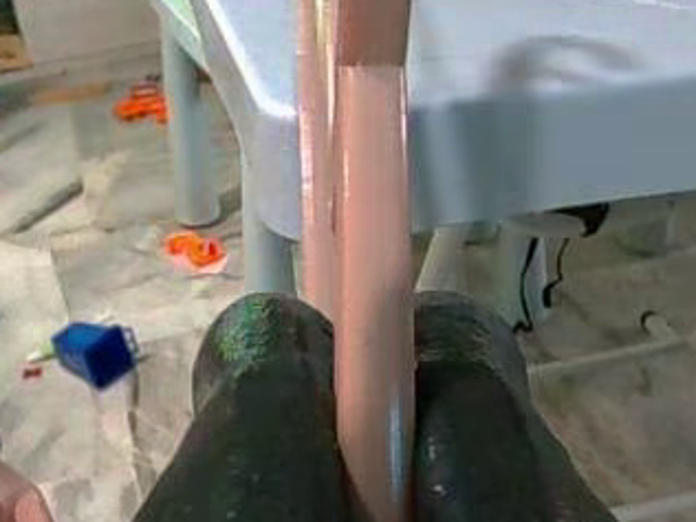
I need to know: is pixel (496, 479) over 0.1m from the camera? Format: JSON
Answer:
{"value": false}
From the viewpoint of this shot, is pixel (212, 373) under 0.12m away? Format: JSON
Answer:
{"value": true}
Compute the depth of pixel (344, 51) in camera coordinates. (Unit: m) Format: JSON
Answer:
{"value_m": 0.082}
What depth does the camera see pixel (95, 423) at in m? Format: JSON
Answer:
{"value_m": 1.245}
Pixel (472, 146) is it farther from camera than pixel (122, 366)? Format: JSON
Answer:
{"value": false}
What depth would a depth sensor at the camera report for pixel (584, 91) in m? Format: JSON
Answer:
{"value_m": 0.292}
